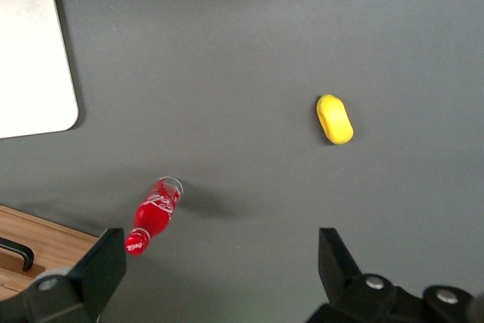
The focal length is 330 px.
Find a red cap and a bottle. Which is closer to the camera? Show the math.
Red cap: pixel (138, 238), depth ≈ 43.4 cm
Bottle: pixel (154, 213), depth ≈ 48.4 cm
Depths: 43.4 < 48.4
Closer: red cap
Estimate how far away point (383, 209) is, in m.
0.61
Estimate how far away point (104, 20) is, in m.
0.54
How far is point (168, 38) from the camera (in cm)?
54.8
